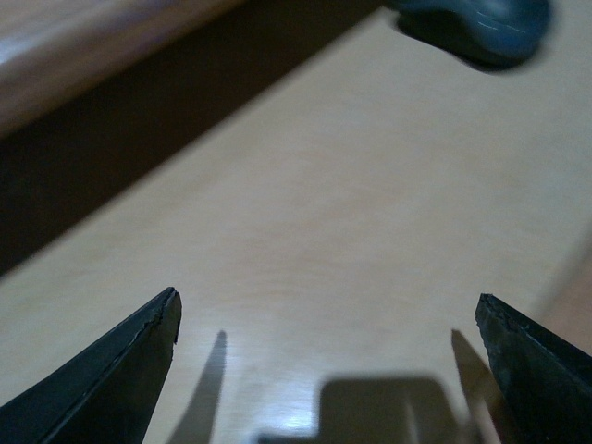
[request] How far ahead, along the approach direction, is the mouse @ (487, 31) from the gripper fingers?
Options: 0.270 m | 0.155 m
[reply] 0.155 m
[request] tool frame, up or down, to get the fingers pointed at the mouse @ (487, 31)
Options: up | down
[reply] up
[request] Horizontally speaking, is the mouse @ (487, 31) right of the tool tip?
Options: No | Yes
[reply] Yes
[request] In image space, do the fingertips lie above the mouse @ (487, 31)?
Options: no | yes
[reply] no
